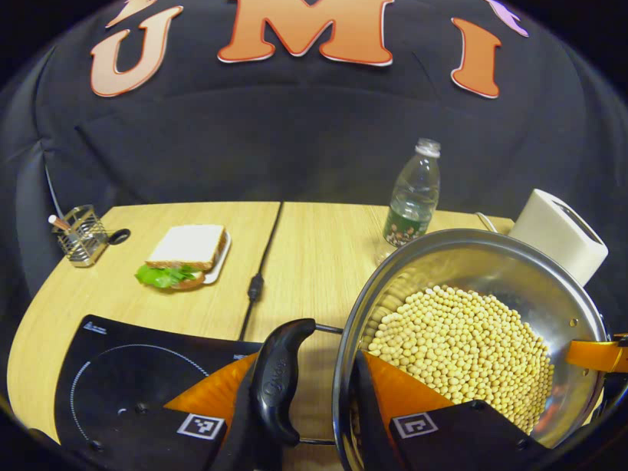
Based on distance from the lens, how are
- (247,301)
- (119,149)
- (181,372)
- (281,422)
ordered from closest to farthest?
(281,422), (181,372), (247,301), (119,149)

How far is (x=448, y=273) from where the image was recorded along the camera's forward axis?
202 millimetres

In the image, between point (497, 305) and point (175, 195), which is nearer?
point (497, 305)

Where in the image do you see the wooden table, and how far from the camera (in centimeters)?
(307,240), 40.5 centimeters

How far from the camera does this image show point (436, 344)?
0.164m

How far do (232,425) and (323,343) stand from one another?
194mm

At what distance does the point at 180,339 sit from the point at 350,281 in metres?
0.232

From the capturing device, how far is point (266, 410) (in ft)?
0.262

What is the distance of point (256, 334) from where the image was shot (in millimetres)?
247

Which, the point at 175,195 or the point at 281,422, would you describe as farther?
the point at 175,195

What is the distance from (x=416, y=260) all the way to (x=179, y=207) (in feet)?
1.634

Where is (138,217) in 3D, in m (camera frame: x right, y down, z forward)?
(-0.388, -0.052, 0.436)

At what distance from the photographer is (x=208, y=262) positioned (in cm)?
29.0

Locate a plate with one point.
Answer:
(223,262)

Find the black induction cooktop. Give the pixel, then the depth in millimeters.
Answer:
(123, 370), 140 millimeters

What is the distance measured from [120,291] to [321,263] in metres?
0.310

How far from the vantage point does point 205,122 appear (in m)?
0.426

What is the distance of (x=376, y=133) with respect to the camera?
45.8 cm

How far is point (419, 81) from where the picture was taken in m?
0.351

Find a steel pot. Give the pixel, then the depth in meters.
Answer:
(429, 267), 0.192 meters

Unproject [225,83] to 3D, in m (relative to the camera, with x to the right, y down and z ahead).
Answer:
(-0.172, -0.348, 0.373)

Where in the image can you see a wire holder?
(80, 234)
